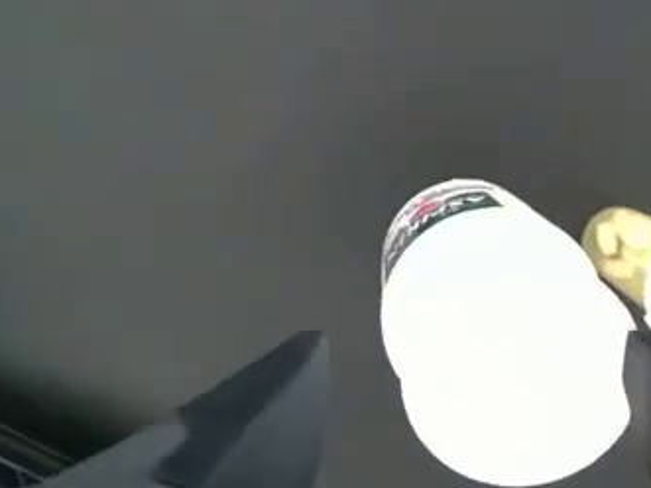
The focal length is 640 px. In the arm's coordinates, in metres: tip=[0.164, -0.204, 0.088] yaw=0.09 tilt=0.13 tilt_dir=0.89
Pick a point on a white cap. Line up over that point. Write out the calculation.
White cap: pixel (500, 333)
Going straight down, the gripper lands at: (467, 356)
Error right in the picture: about 0.006 m
Error up in the picture: about 0.003 m
Picture right, in the arm's axes = (cos(yaw), sin(yaw)) = (cos(0.09), sin(0.09)) = (0.996, 0.090)
Picture up, in the arm's axes = (-sin(yaw), cos(yaw)) = (-0.090, 0.996)
Move = error right * picture right + error up * picture up = 0.006 * (0.996, 0.090) + 0.003 * (-0.090, 0.996) = (0.006, 0.004) m
Target = tip + move = (0.164, -0.204) + (0.006, 0.004) = (0.170, -0.200) m
Distance to move = sqrt(0.006^2 + 0.004^2) = 0.007 m
Lined up to begin with (within 0.02 m)? 0.007 < 0.02, so yes
